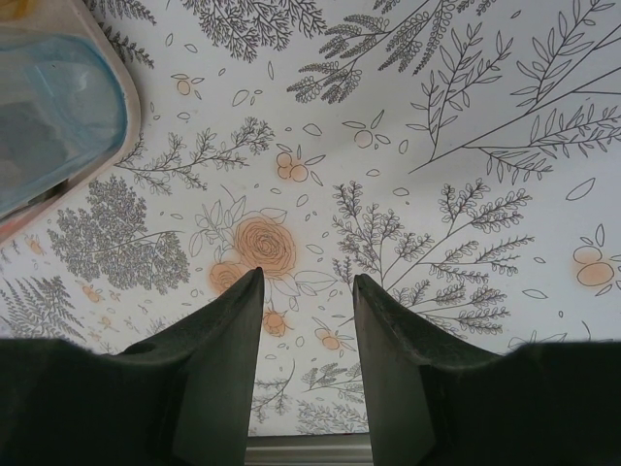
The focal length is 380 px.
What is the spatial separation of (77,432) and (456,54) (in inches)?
6.11

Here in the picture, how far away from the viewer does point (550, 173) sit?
148mm

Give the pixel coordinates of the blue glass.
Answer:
(49, 116)

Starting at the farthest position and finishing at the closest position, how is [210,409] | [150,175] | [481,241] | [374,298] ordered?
1. [150,175]
2. [481,241]
3. [374,298]
4. [210,409]

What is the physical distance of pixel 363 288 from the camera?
0.404ft

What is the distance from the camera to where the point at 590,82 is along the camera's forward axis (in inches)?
5.14

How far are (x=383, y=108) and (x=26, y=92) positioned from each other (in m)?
0.150

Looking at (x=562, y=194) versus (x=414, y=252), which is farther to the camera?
(x=414, y=252)

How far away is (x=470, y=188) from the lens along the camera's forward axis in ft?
0.530

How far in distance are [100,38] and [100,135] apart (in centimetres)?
4.6

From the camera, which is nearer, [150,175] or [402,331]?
[402,331]

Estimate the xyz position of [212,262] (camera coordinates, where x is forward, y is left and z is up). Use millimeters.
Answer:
(238, 63, -19)

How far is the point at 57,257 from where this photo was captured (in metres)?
0.298

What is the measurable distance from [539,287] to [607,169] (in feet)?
0.188

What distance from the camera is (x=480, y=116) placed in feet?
0.484

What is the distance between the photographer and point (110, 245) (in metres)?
0.267

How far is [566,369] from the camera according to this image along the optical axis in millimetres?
34

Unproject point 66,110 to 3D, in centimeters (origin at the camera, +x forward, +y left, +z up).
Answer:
(17.2, 11.2, 5.5)
